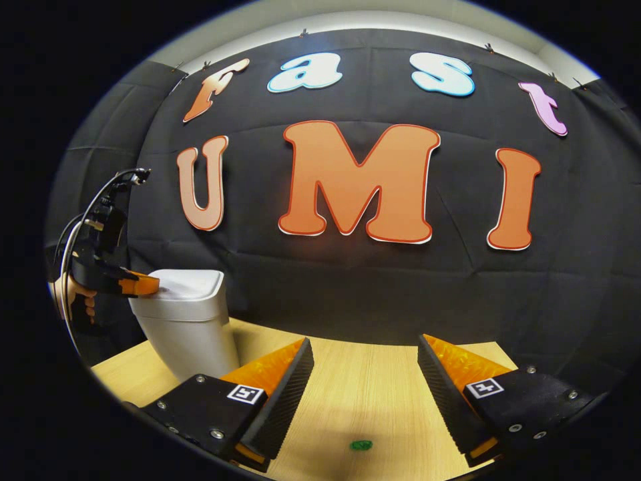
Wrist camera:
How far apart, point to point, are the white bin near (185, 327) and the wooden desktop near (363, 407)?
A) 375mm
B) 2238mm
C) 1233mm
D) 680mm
A
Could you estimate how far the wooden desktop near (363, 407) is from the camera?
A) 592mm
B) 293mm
B
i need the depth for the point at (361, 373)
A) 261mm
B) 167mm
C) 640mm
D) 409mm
D
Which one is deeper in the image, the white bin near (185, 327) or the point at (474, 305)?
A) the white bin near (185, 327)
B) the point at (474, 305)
B
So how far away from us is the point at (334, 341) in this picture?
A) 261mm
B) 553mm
B
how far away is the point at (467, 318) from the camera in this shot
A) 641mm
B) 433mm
B
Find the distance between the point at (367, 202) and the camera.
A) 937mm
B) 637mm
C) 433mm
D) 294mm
C
